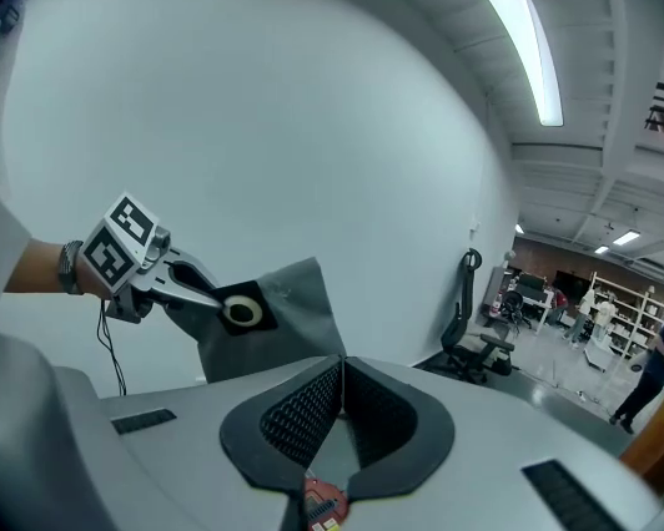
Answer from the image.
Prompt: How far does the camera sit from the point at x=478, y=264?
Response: 124.2 centimeters

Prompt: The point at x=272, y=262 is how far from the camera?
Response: 63.1 centimeters

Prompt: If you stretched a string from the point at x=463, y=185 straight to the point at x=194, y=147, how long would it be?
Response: 145.6 centimeters

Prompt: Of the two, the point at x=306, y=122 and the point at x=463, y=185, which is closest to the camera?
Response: the point at x=306, y=122

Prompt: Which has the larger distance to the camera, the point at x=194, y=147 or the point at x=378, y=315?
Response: the point at x=378, y=315

